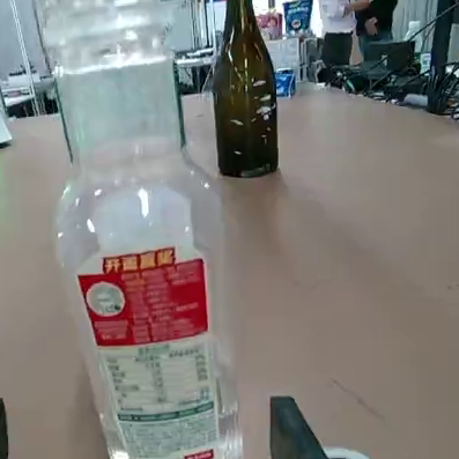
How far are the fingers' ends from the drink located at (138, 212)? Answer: 2.6 in.
